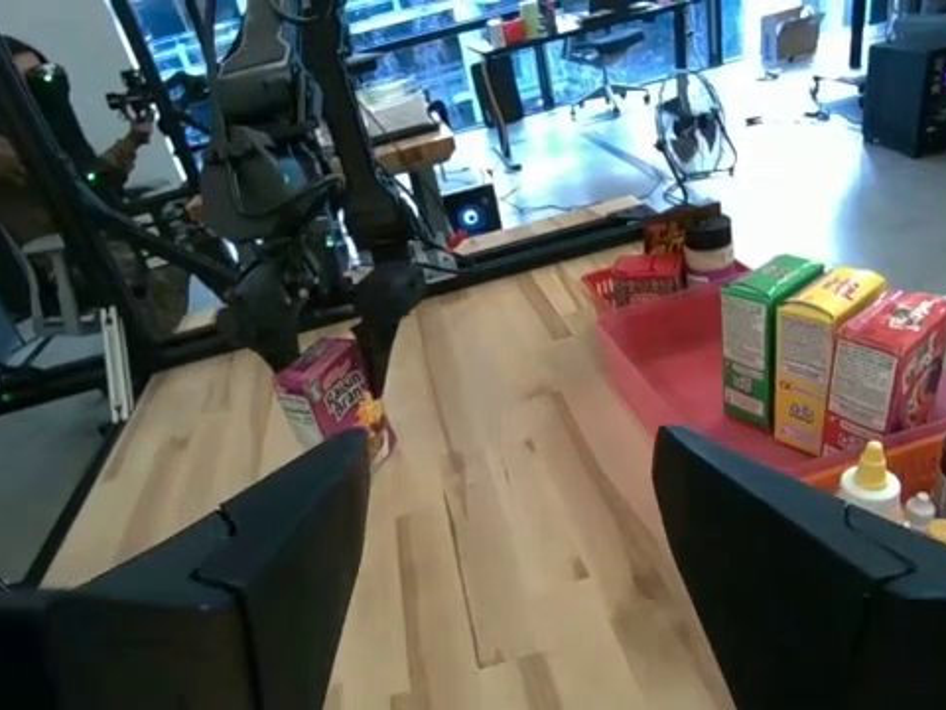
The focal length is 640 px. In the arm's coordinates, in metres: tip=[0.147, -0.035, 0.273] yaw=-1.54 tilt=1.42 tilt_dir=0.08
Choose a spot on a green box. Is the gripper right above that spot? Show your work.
Green box: pixel (751, 298)
Where the gripper would land: below the picture
Error right in the picture ≈ 0.158 m
Error up in the picture ≈ 0.343 m
Picture right, in the arm's axes = (cos(yaw), sin(yaw)) = (cos(-1.54), sin(-1.54)) = (0.031, -1.000)
Picture up, in the arm's axes = (-sin(yaw), cos(yaw)) = (1.000, 0.031)
Move = error right × picture right + error up × picture up = 0.158 × (0.031, -1.000) + 0.343 × (1.000, 0.031) = (0.348, -0.147) m
New position = tip + move = (0.147, -0.035) + (0.348, -0.147) = (0.495, -0.182) m
Length of the move = √(0.348² + (-0.147)²) = 0.378 m
Lined up (within 0.02 m)? 0.378 ≥ 0.02, so no
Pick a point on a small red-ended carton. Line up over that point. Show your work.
Small red-ended carton: pixel (895, 338)
Where the gripper would land: below the picture
Error right in the picture ≈ 0.214 m
Error up in the picture ≈ 0.259 m
Picture right, in the arm's axes = (cos(yaw), sin(yaw)) = (cos(-1.54), sin(-1.54)) = (0.031, -1.000)
Picture up, in the arm's axes = (-sin(yaw), cos(yaw)) = (1.000, 0.031)
Move = error right × picture right + error up × picture up = 0.214 × (0.031, -1.000) + 0.259 × (1.000, 0.031) = (0.266, -0.206) m
New position = tip + move = (0.147, -0.035) + (0.266, -0.206) = (0.413, -0.241) m
Length of the move = √(0.266² + (-0.206)²) = 0.336 m
Lined up before the move (within 0.02 m)? 0.336 ≥ 0.02, so no
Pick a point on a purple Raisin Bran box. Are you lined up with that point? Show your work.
Purple Raisin Bran box: pixel (326, 401)
Where the gripper would land: below the picture
Error right in the picture ≈ -0.179 m
Error up in the picture ≈ 0.348 m
Picture right, in the arm's axes = (cos(yaw), sin(yaw)) = (cos(-1.54), sin(-1.54)) = (0.031, -1.000)
Picture up, in the arm's axes = (-sin(yaw), cos(yaw)) = (1.000, 0.031)
Move = error right × picture right + error up × picture up = -0.179 × (0.031, -1.000) + 0.348 × (1.000, 0.031) = (0.342, 0.190) m
New position = tip + move = (0.147, -0.035) + (0.342, 0.190) = (0.489, 0.155) m
Length of the move = √(0.342² + 0.190²) = 0.391 m
Lined up (within 0.02 m)? 0.391 ≥ 0.02, so no
